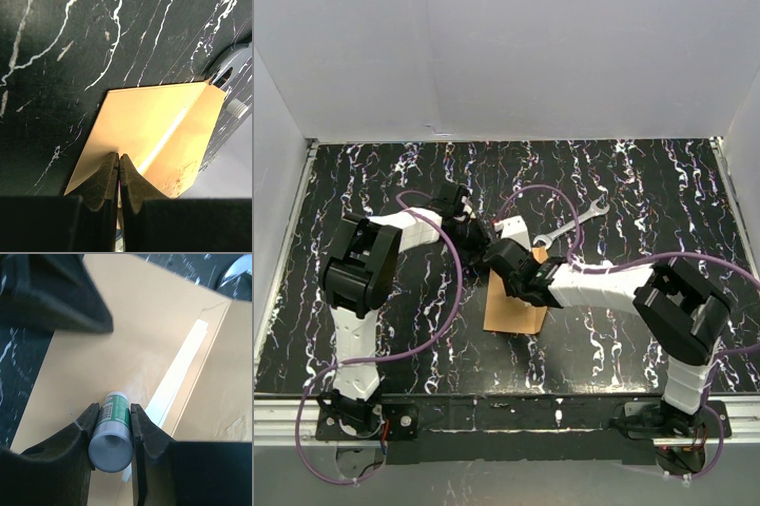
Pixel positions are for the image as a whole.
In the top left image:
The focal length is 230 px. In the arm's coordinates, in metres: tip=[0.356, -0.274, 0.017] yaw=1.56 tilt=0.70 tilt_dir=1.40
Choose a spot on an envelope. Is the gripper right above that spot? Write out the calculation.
Envelope: at (150, 120)
Spot straight below the gripper: (115, 152)
Error right in the image ≈ 0.028 m
Error up in the image ≈ 0.012 m
Image right, in the arm's axes = (cos(yaw), sin(yaw)) = (cos(1.56), sin(1.56)) = (0.011, 1.000)
Image up, in the arm's axes = (-sin(yaw), cos(yaw)) = (-1.000, 0.011)
Move = error right * image right + error up * image up = 0.028 * (0.011, 1.000) + 0.012 * (-1.000, 0.011) = (-0.012, 0.028) m
New position = tip + move = (0.356, -0.274) + (-0.012, 0.028) = (0.344, -0.246) m
Length of the move = sqrt((-0.012)^2 + 0.028^2) = 0.030 m
Lined up (within 0.02 m)? 0.030 >= 0.02, so no
